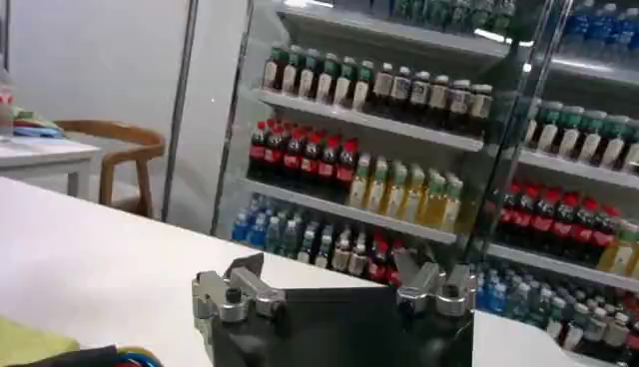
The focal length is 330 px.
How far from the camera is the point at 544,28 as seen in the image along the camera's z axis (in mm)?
999

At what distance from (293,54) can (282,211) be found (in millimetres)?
665

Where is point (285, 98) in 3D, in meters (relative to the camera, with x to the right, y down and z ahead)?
(-0.145, -0.346, 1.249)

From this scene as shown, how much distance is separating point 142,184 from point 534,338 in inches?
62.13

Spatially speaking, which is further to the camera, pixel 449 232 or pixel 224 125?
pixel 224 125

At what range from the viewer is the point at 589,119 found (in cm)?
114.6

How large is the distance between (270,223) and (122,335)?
1015 mm

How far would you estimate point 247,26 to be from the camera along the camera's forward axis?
1.130 metres

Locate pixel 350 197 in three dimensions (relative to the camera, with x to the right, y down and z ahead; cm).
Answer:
(10.7, 3.2, 129.6)

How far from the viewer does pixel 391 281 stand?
130.7 centimetres

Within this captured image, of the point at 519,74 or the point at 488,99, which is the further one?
the point at 488,99

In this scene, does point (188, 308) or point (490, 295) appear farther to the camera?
point (490, 295)

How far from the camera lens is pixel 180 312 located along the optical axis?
0.387 m

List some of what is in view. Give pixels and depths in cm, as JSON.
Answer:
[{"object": "T-shirt", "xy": [22, 343], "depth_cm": 29.6}]

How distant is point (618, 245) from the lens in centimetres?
119.6

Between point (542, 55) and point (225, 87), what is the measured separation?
1525mm

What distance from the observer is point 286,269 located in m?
0.548

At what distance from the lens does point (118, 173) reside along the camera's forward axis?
205.6cm
